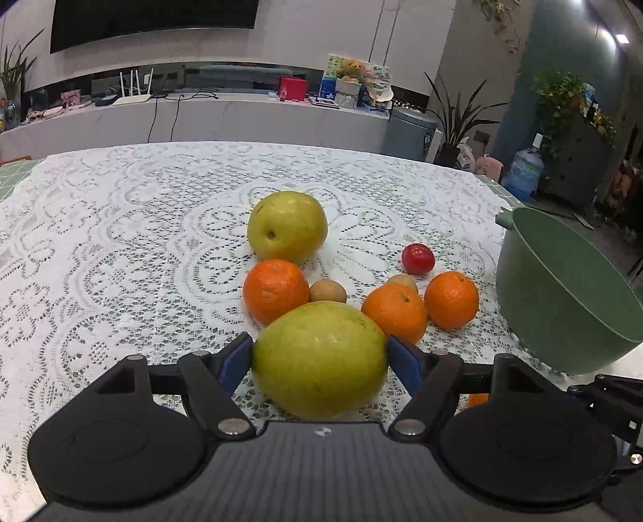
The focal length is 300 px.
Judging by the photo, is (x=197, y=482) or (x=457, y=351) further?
(x=457, y=351)

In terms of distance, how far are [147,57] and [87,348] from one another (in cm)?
171.5

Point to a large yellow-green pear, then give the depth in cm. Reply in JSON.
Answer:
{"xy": [320, 358], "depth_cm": 12.0}

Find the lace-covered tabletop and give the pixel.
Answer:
(120, 241)

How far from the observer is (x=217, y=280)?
0.719 ft

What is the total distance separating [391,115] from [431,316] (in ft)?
4.811

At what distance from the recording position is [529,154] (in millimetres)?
1823

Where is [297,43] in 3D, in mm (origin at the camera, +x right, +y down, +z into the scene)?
(-144, -1228, 1303)

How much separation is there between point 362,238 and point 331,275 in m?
0.072

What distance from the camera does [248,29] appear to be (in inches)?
46.44

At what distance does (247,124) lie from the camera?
1.325 meters

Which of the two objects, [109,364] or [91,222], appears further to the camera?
[91,222]

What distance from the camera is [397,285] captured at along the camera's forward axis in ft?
0.645

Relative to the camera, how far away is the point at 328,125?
143.4 centimetres

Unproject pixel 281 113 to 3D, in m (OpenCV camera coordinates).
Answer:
(-0.206, -0.765, 1.336)

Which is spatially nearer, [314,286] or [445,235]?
[314,286]

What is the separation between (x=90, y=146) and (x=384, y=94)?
1667 millimetres

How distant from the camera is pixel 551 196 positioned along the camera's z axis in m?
2.179

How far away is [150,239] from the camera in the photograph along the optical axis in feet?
0.780
